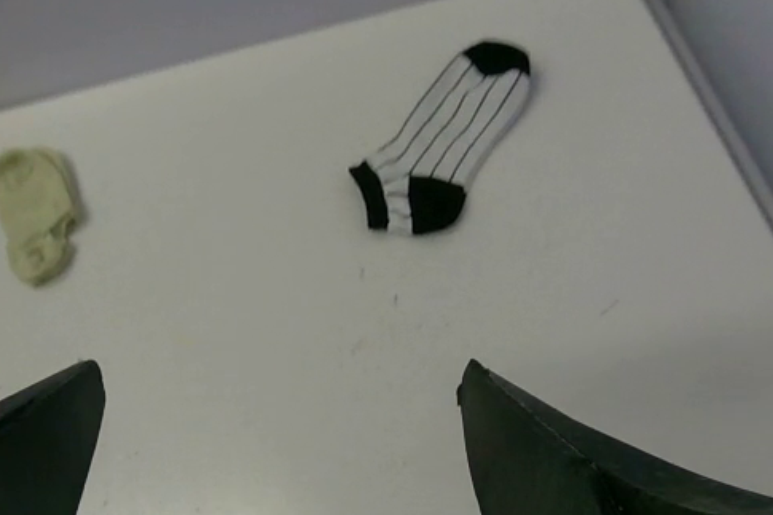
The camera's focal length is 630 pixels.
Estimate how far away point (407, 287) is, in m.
0.481
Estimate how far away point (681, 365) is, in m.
0.409
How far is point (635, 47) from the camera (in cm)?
53.7
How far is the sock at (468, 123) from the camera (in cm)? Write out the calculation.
Real size ≈ 20.0 cm
Edges: (371, 227), (529, 60)
Size in pixels = √((529 − 371)² + (227 − 60)²) = 230 px
Depth = focal length × real size / size in pixels = 630 × 20.0 / 230 = 54.8 cm
